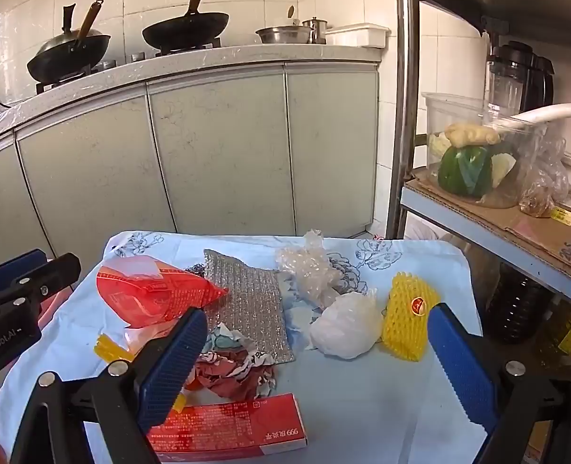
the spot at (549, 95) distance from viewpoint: 0.318 metres
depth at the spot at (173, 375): 0.082 metres
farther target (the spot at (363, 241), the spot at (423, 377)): the spot at (363, 241)
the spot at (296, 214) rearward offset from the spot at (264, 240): 0.606 metres
